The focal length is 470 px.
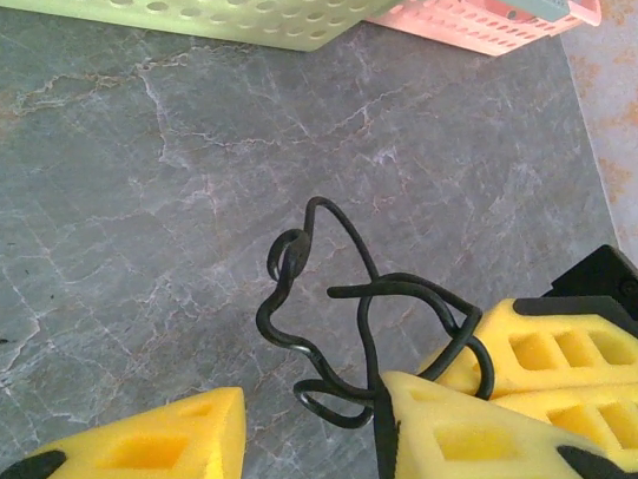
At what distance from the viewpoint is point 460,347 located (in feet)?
0.36

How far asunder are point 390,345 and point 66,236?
179mm

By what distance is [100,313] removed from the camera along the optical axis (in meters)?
0.17

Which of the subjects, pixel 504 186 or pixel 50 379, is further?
pixel 504 186

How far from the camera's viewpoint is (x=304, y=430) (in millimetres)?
223

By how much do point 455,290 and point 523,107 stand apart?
217 mm

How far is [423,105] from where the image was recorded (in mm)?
330

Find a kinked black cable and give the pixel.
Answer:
(331, 317)

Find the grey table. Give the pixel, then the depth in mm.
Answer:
[107,211], 181 mm

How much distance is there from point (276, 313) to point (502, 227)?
226 millimetres

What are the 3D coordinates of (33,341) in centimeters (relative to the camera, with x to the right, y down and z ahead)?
(-10.0, 3.6, 15.8)

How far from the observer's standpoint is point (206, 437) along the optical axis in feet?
0.22

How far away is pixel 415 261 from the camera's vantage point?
296 millimetres

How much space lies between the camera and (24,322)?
0.16m

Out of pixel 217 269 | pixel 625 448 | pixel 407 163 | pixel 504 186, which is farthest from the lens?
pixel 504 186

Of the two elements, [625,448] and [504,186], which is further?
[504,186]

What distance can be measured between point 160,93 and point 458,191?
0.727 feet

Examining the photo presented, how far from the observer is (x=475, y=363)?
0.359 ft

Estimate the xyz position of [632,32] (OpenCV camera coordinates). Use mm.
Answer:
(379, -251, 562)
